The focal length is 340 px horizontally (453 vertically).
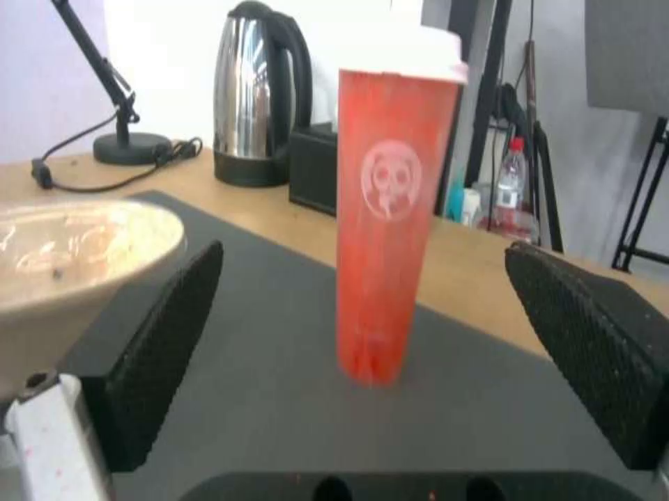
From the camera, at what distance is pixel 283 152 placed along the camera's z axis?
0.625m

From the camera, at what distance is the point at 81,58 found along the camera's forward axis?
93.0cm

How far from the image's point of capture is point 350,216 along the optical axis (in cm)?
22.7

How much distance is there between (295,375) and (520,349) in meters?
0.216

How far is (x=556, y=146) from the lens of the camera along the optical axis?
7.311 ft

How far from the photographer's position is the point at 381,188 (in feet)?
0.691

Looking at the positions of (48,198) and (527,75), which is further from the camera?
(527,75)

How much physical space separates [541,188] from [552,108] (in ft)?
1.271

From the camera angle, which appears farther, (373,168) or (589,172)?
(589,172)

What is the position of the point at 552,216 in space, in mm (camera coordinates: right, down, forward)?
(1289, -149, 1998)

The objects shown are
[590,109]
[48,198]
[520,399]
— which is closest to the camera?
[520,399]

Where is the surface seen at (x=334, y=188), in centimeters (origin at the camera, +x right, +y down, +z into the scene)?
(-0.3, -7.2, 54.0)

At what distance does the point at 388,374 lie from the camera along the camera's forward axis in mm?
264

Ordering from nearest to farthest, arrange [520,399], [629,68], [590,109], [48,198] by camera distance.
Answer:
[520,399] < [48,198] < [629,68] < [590,109]

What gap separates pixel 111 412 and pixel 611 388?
0.365ft

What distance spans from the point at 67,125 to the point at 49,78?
3.80 inches

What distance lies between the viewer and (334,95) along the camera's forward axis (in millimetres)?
654

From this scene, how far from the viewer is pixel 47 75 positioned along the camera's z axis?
0.890m

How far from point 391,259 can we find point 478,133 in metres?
1.082

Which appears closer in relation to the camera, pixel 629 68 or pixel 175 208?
pixel 175 208

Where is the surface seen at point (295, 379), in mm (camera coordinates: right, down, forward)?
(-31, 76, 263)

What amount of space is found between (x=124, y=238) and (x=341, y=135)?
0.676 feet

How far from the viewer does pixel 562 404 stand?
269 millimetres
